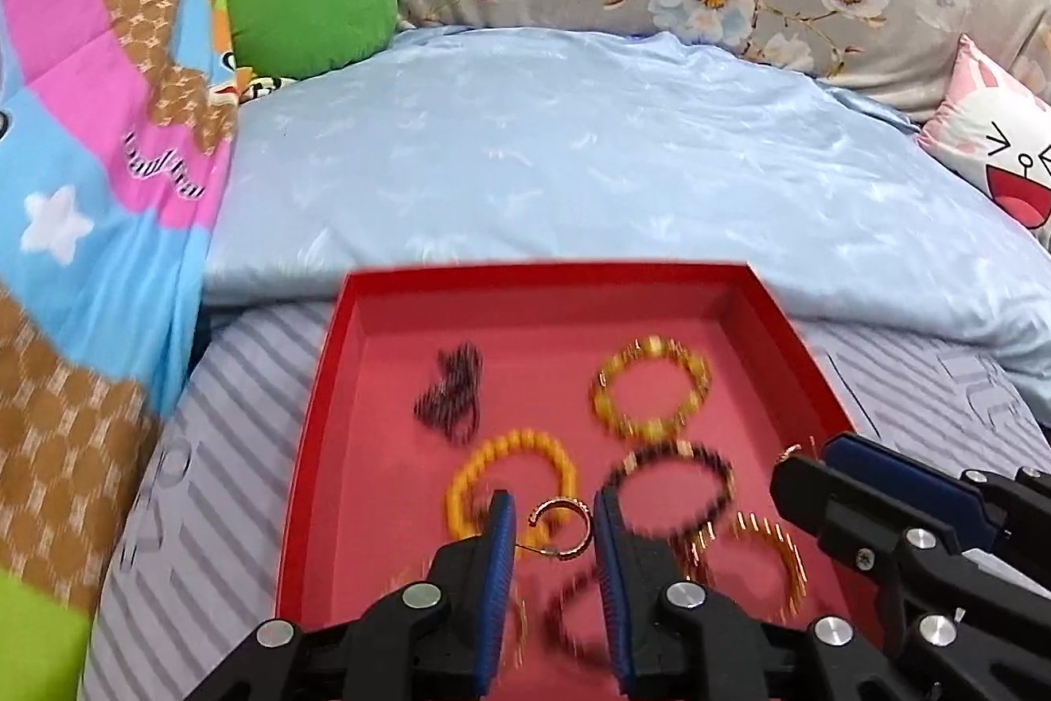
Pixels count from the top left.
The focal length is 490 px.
<question>Quick check: is the jewelry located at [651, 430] more than 0.91 inches wide? Reply YES or NO.</question>
<answer>YES.</answer>
<question>Say right or left: which way should the green cushion located at [314, 10] move to be centred horizontally in this photo?</question>
<answer>right</answer>
<question>To bring the jewelry to the green cushion located at [314, 10], is the motion to the right or to the left in the image?</question>
<answer>left</answer>
<question>To head to the jewelry, should the green cushion located at [314, 10] move down or up in the image?</question>
<answer>down</answer>
<question>Does the green cushion located at [314, 10] need to move down or up in the image so that it reaches the red tray located at [372, 474]?</question>
<answer>down</answer>
<question>Against the red tray located at [372, 474], is the jewelry positioned right or left in this shot?</question>
<answer>right</answer>
<question>The green cushion located at [314, 10] is the target. Does the red tray located at [372, 474] need to go farther from the camera or closer to it to reach it? Answer with one word.</question>
<answer>farther</answer>
<question>Is the jewelry a place that the green cushion located at [314, 10] reaches by moving closer to the camera or farther from the camera?</question>
<answer>closer</answer>
